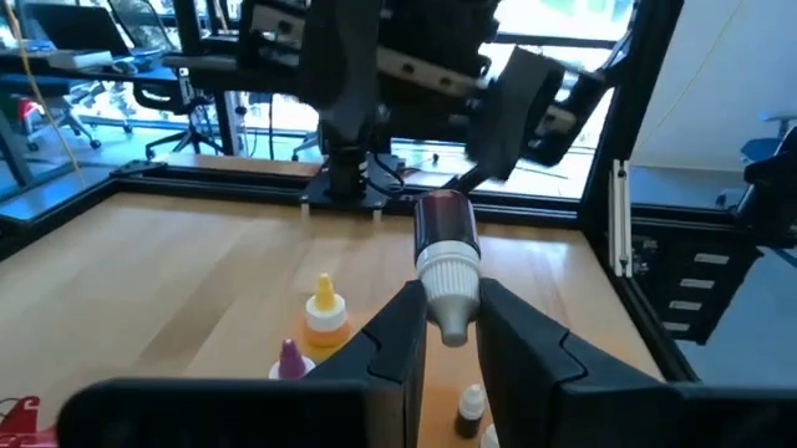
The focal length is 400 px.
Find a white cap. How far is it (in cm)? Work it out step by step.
Position in the image: (471, 400)
Endpoints: (471, 385), (471, 420)
Size in the image = 420 - 385 = 35 px
True size ≈ 2.4 cm
Distance = focal length · true size / size in the image = 400 · 2.4 / 35 = 27.4 cm
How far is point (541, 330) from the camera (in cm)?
7.4
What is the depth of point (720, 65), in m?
2.64
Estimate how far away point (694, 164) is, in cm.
296.8
